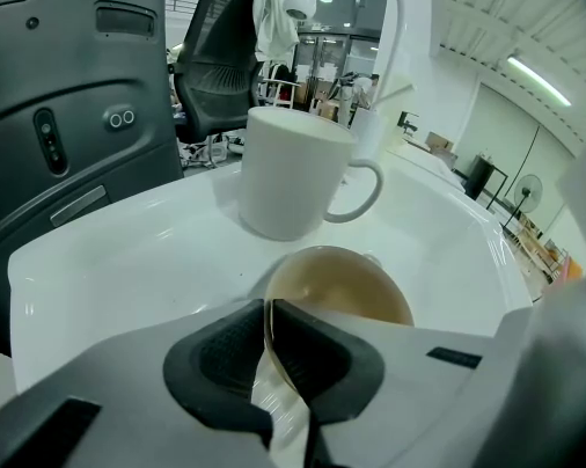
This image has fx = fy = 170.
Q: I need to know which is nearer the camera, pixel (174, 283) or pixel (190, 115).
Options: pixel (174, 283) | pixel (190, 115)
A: pixel (174, 283)
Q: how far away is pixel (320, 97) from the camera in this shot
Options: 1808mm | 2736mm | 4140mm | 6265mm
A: 4140mm
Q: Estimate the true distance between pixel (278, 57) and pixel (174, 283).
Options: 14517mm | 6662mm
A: 6662mm
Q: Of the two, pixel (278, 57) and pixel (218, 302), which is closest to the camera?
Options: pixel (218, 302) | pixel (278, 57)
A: pixel (218, 302)
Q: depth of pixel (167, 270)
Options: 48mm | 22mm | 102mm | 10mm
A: 102mm
